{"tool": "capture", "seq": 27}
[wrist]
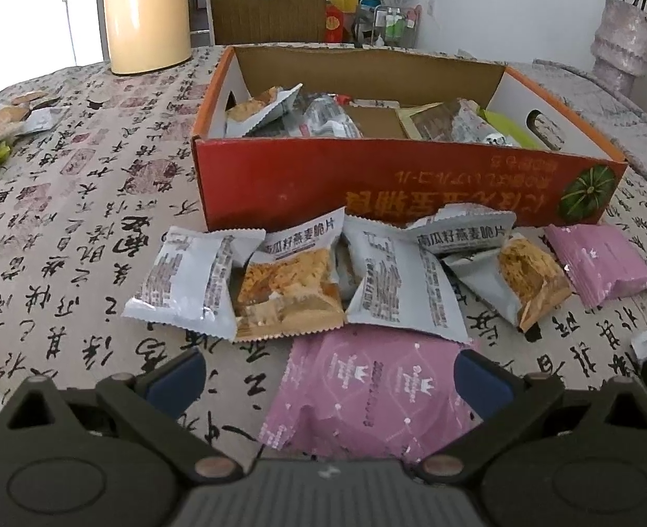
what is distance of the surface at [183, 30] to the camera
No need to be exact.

Its depth is about 519 mm.

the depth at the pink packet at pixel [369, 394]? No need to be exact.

Approximately 156 mm.

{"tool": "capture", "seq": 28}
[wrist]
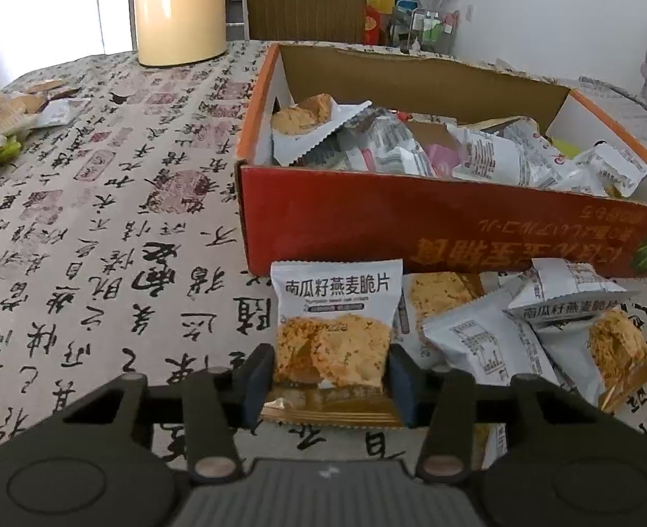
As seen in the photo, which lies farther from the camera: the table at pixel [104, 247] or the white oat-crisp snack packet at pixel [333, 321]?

The table sits farther back.

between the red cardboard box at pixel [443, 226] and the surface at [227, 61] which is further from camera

The surface at [227, 61] is the farther one.

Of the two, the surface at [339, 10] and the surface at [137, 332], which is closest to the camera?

The surface at [137, 332] is closer.

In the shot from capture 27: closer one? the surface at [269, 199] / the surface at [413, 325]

It looks like the surface at [413, 325] is nearer.

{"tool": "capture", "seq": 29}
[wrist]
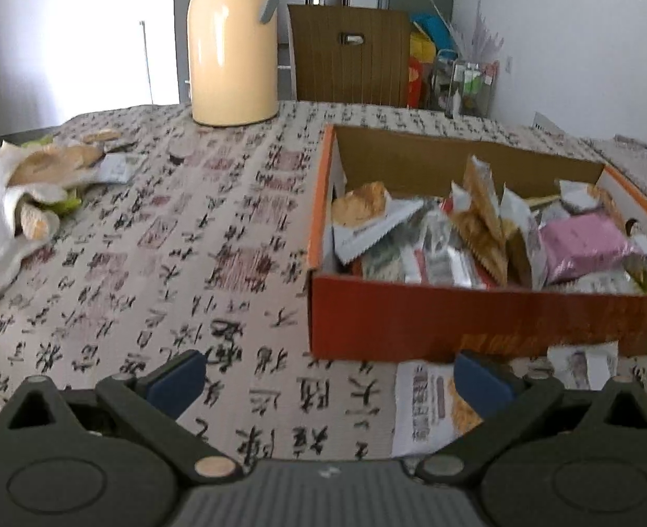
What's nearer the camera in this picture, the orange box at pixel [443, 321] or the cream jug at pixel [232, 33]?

Should be the orange box.

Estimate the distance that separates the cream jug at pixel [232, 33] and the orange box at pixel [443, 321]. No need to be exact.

About 482 mm, straight-line.

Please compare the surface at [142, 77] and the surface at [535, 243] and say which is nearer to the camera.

It's the surface at [535, 243].

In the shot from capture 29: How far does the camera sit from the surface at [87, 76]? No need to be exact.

I'd estimate 2362 mm.

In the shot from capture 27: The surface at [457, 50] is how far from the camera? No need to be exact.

Around 1471 mm.

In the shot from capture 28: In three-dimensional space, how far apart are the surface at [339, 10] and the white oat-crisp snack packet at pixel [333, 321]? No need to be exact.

About 1202 mm.

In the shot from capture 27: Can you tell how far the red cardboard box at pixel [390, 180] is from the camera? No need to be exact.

Depth: 231 mm.

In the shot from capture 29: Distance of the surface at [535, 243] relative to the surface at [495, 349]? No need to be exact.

Around 78 mm.

